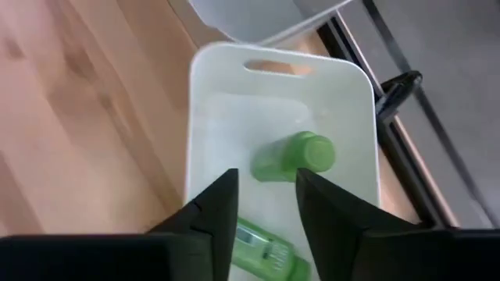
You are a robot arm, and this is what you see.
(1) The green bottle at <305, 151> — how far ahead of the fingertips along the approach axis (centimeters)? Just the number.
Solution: 4.0
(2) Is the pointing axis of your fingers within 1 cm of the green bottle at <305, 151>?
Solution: No
